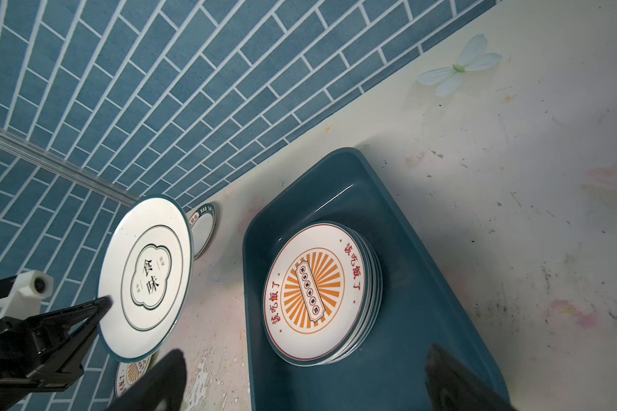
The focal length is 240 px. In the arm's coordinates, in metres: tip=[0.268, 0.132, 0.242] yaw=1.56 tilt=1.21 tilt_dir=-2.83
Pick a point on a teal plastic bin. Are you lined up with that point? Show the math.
Teal plastic bin: at (380, 386)
Going straight down, the gripper lands at: (447, 387)
Error right in the picture: about -0.069 m
Error up in the picture: about 0.002 m
Picture right, in the arm's axes = (cos(yaw), sin(yaw)) = (cos(1.56), sin(1.56)) = (0.011, 1.000)
Picture up, in the arm's axes = (-sin(yaw), cos(yaw)) = (-1.000, 0.011)
Move = error right * picture right + error up * picture up = -0.069 * (0.011, 1.000) + 0.002 * (-1.000, 0.011) = (-0.003, -0.069) m
Goal = tip + move = (0.268, 0.132) + (-0.003, -0.069) = (0.265, 0.063) m
Distance to move = sqrt((-0.003)^2 + (-0.069)^2) = 0.069 m
Lined up (within 0.02 m)? 0.069 >= 0.02, so no
